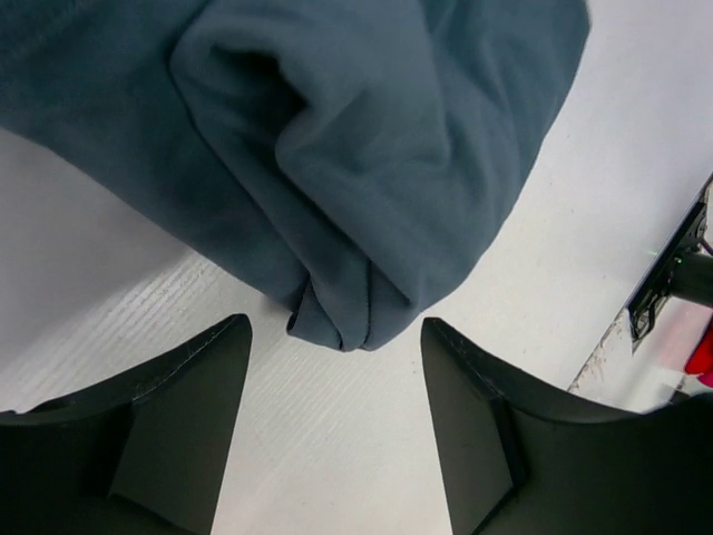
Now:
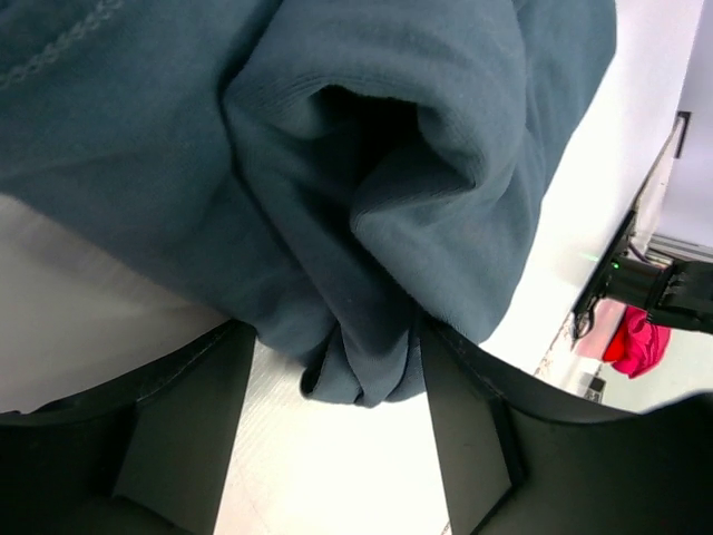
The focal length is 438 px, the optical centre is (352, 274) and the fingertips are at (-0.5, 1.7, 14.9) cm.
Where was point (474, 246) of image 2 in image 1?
[421, 198]
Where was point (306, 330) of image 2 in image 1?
[283, 273]
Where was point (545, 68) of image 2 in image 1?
[504, 44]
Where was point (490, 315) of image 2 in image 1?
[453, 267]
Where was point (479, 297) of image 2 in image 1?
[437, 248]
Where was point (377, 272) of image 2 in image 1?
[315, 209]
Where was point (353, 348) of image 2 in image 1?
[317, 286]
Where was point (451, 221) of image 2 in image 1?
[391, 173]
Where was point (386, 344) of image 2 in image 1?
[344, 283]
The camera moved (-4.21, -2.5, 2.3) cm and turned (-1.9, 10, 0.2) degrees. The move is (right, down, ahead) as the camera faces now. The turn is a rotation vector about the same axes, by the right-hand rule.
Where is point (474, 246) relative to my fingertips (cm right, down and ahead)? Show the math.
Same point in image 1: (421, 198)
Lens distortion: small
With the camera's turn undone = (421, 198) rotated by (1.9, -10, -0.2) degrees = (344, 184)
Disparity in x = 344 - 474 = -130 px
Pixels from centre = 344 - 352 = -8 px
Depth = (focal length * move right - pixels from centre * move ahead) / disparity = (438 * (-4.21) - (-8) * 2.3) / (-130) = (-1843.98 - (-18.4)) / (-130) = -1825.58 / (-130) = 14.0 cm
Right of the camera = (x - centre x) * depth / focal length = (474 - 352) * 14.0 / 438 = 3.9 cm
Down from the camera = (y - centre y) * depth / focal length = (246 - 274) * 14.0 / 438 = -0.9 cm
From the fingertips = (right, down, depth) - fingertips = (3.9, -0.9, 14.0) - (-0.5, 1.7, 14.9) = (4.4, -2.6, -0.9) cm
Would the fingertips close on that exact spot? no
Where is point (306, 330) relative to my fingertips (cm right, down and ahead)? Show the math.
Same point in image 1: (283, 273)
Lens distortion: small
With the camera's turn undone = (283, 273) rotated by (1.9, -10, -0.2) degrees = (201, 258)
Disparity in x = 201 - 306 = -105 px
Pixels from centre = 201 - 352 = -151 px
Depth = (focal length * move right - pixels from centre * move ahead) / disparity = (438 * (-4.21) - (-151) * 2.3) / (-105) = (-1843.98 - (-347.3)) / (-105) = -1496.68 / (-105) = 14.3 cm
Right of the camera = (x - centre x) * depth / focal length = (306 - 352) * 14.3 / 438 = -1.5 cm
Down from the camera = (y - centre y) * depth / focal length = (330 - 274) * 14.3 / 438 = 1.8 cm
From the fingertips = (right, down, depth) - fingertips = (-1.5, 1.8, 14.3) - (-0.5, 1.7, 14.9) = (-1.0, 0.1, -0.6) cm
Would the fingertips close on that exact spot? yes
